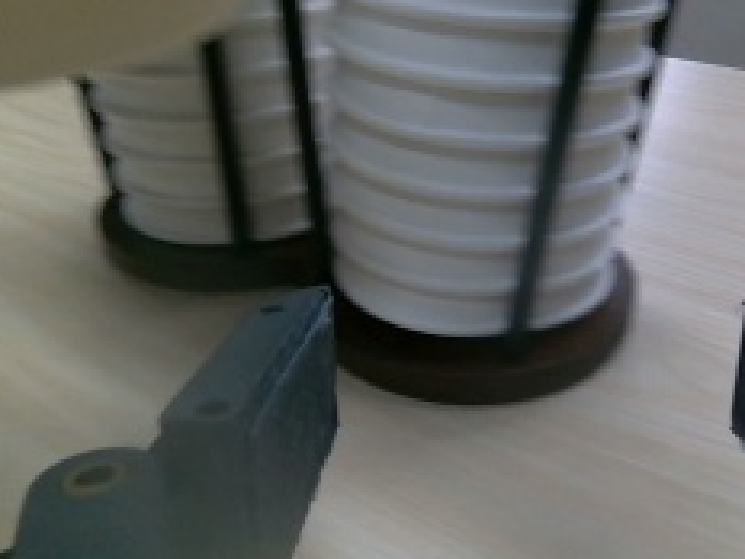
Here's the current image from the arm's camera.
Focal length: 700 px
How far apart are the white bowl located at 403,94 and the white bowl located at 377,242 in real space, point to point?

41 millimeters

